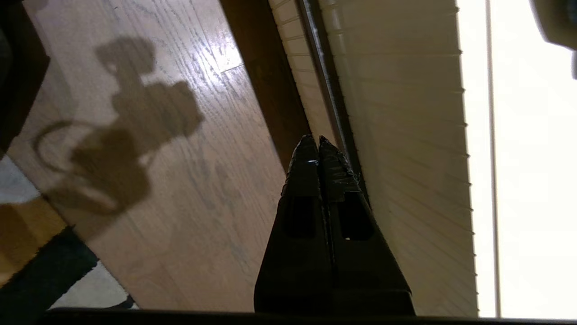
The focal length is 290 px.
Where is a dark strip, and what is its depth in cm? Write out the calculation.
Position in the image: (65, 260)
Opposite edges: (25, 265), (57, 299)
Size in pixels = √((57 − 25)² + (299 − 265)²) = 47 px
True size ≈ 8.6 cm
Depth = focal length × true size ÷ size in pixels = 290 × 8.6 ÷ 47 = 53.1 cm
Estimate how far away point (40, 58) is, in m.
0.44
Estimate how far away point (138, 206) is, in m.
0.55
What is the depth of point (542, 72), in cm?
15.7
